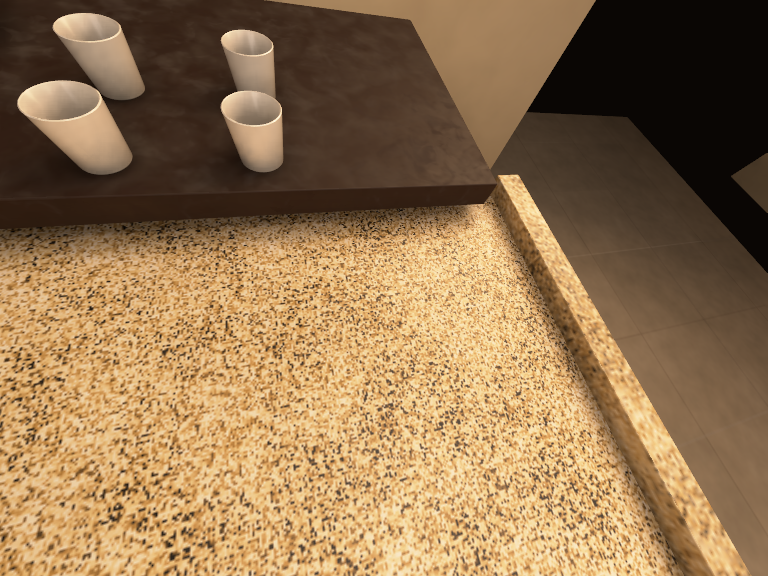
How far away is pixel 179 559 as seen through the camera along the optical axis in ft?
0.719

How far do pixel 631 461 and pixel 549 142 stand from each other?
2.634 meters

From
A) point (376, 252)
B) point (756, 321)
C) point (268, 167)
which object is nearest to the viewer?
point (268, 167)

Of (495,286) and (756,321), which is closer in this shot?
(495,286)

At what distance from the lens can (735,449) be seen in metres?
1.384

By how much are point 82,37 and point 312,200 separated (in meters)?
0.293

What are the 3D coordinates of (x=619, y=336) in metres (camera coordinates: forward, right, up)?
(1.562, 1.267, -0.261)

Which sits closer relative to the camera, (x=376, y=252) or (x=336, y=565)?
(x=336, y=565)

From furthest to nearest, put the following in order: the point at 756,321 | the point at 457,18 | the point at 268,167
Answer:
the point at 756,321 → the point at 457,18 → the point at 268,167

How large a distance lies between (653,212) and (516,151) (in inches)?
43.38

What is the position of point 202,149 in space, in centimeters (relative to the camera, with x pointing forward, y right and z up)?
(32.8, -20.5, 15.6)

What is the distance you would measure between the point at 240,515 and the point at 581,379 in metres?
0.382

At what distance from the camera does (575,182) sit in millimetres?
2132

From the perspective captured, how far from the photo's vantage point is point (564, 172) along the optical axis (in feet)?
7.101

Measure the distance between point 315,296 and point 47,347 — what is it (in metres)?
0.243

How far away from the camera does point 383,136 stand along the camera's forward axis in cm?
39.8

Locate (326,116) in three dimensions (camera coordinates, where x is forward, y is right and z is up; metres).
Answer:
(0.395, -0.078, 0.233)

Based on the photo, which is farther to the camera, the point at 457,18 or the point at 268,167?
the point at 457,18

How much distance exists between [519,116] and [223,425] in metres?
1.607

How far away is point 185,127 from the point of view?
1.109 feet

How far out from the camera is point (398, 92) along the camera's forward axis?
0.455 metres

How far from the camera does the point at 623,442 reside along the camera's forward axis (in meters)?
0.317

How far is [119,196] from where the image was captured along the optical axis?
28.3 centimetres
